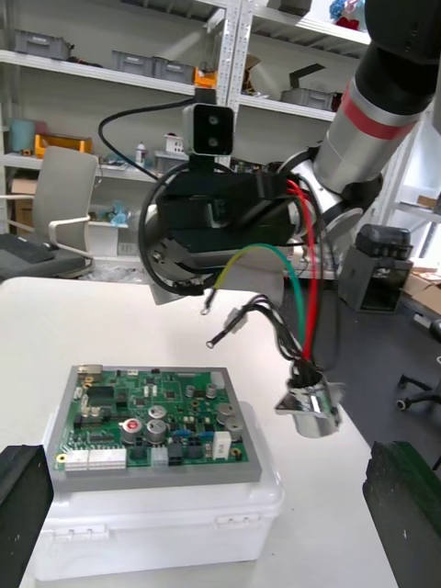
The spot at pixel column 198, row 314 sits 0.9m from the camera.
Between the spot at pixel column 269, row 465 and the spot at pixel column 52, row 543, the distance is 0.2m.
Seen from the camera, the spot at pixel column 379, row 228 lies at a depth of 2.8m.
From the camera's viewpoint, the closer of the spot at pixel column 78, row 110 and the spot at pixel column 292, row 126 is the spot at pixel column 78, row 110.
